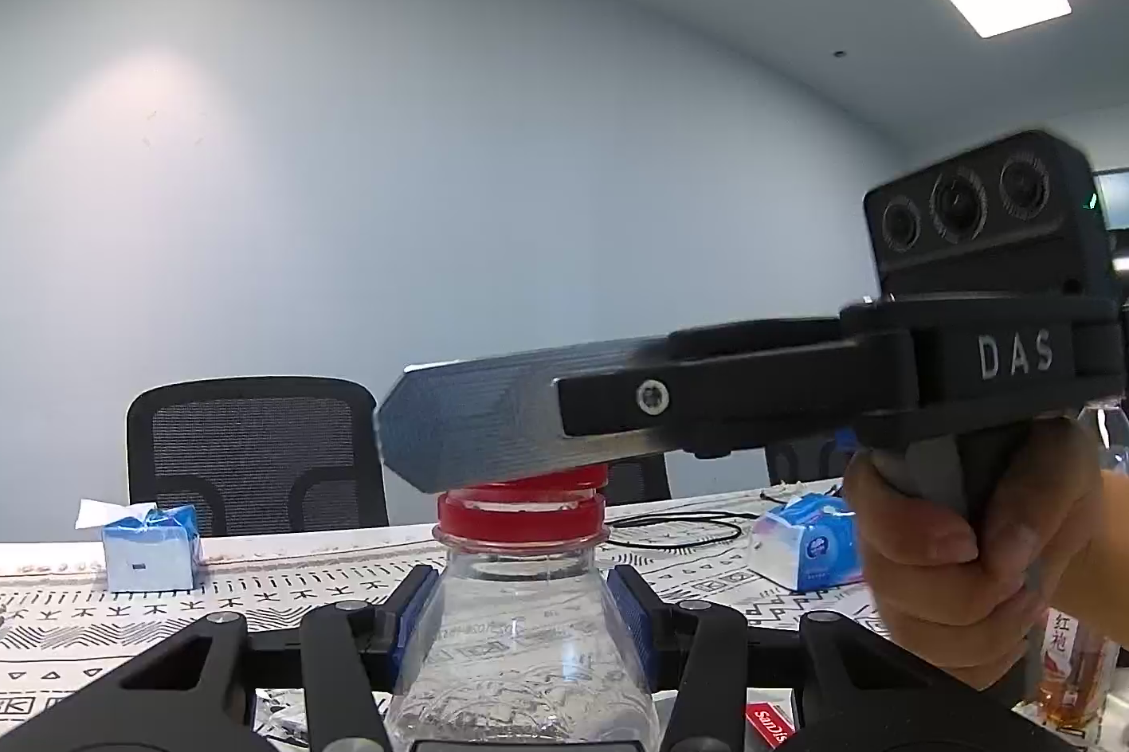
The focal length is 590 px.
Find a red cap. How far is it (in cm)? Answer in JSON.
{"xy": [562, 506], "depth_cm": 9.8}
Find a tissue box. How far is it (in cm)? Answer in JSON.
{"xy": [154, 552], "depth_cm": 53.0}
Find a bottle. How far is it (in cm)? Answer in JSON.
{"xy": [522, 649], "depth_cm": 9.2}
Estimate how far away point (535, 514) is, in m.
0.097
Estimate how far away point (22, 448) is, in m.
1.201
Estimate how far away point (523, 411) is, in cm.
9.1
